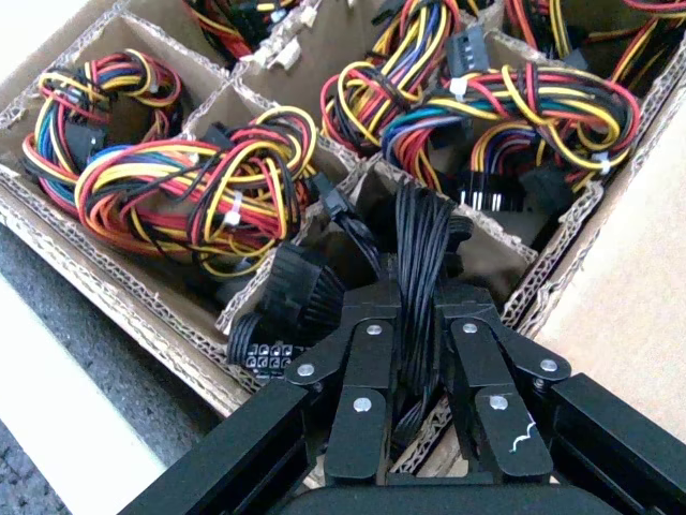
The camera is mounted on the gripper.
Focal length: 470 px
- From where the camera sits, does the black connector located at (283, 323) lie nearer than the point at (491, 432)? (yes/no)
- No
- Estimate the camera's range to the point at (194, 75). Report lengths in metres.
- About 0.247 metres.
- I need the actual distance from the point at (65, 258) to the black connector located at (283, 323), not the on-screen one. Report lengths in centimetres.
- That's roughly 9.1 centimetres.
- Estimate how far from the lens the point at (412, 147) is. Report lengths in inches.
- About 7.3 inches.
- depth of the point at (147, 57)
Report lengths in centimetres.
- Estimated at 25.0 centimetres.
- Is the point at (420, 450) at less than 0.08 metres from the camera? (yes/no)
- No
